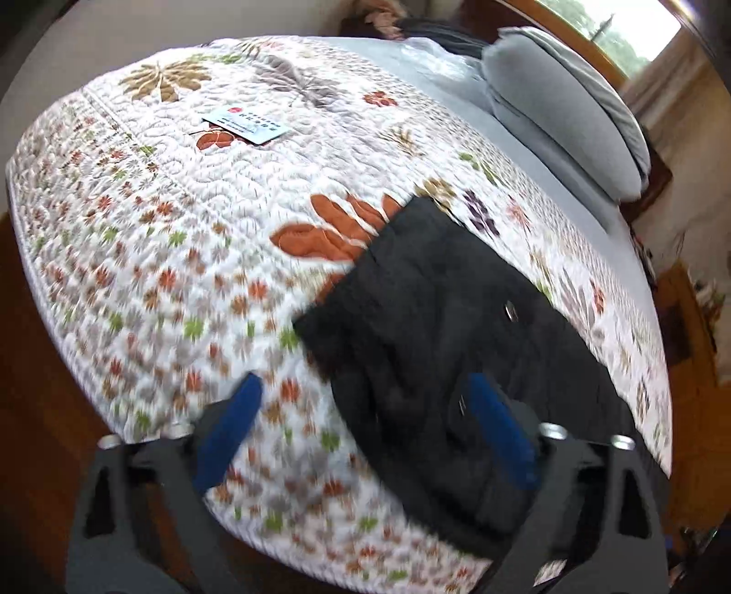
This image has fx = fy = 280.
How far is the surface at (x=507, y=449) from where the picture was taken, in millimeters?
77 mm
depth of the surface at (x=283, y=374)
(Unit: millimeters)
148 mm
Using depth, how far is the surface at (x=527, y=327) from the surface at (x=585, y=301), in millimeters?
378 mm
